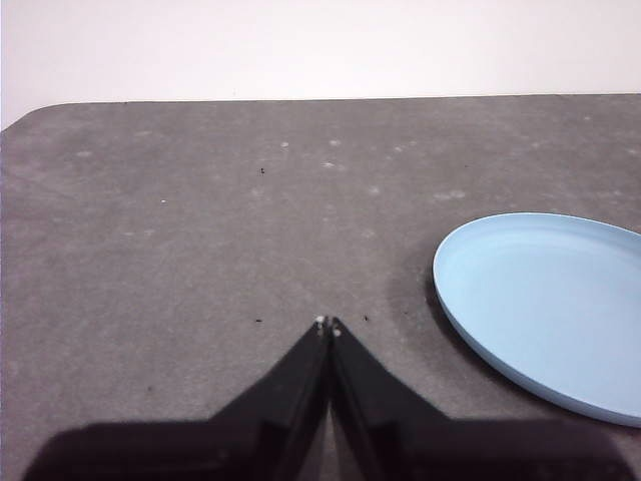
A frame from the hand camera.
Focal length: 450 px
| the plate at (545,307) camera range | 12.4 in |
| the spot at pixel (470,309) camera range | 12.3 in |
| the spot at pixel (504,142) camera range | 23.6 in |
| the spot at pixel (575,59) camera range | 30.3 in |
